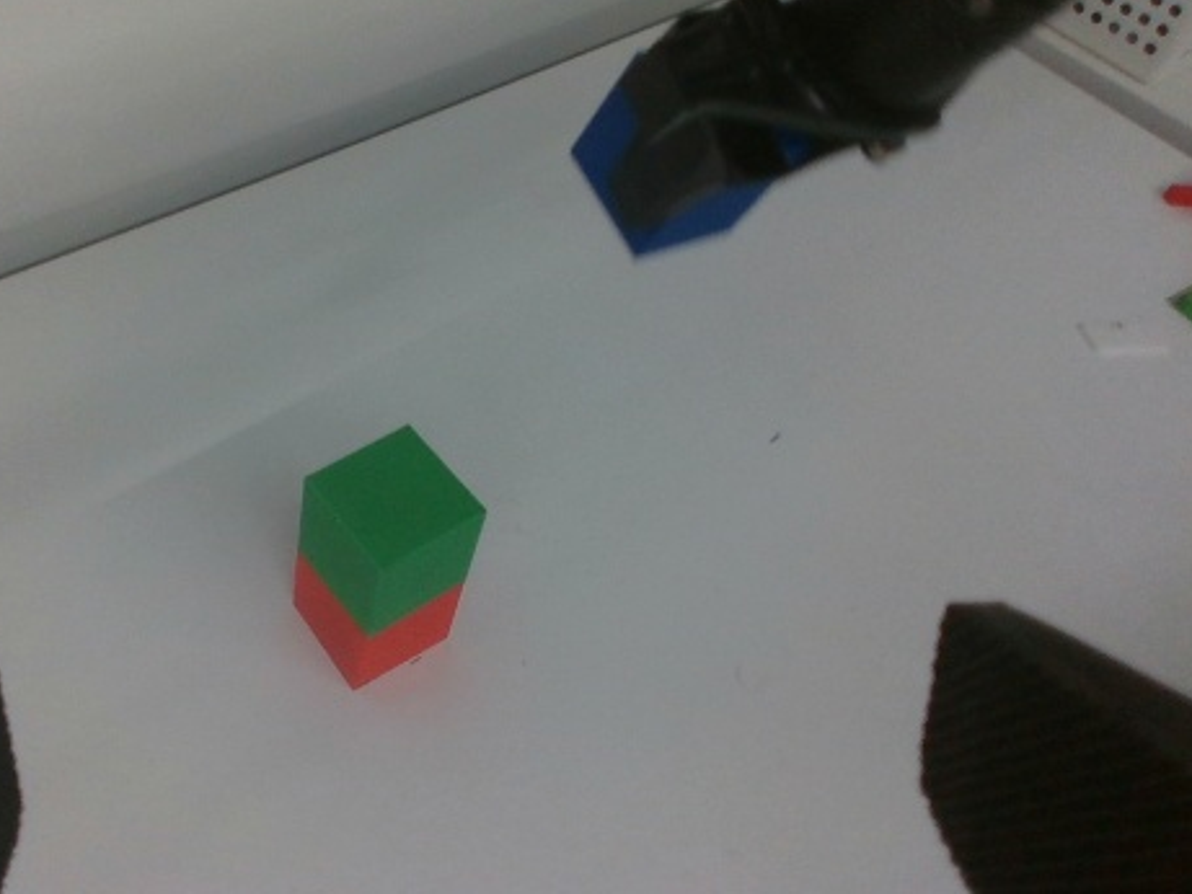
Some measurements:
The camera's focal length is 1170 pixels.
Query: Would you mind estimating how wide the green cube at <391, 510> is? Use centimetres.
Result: 6.7
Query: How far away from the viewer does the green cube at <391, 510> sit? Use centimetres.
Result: 42.8
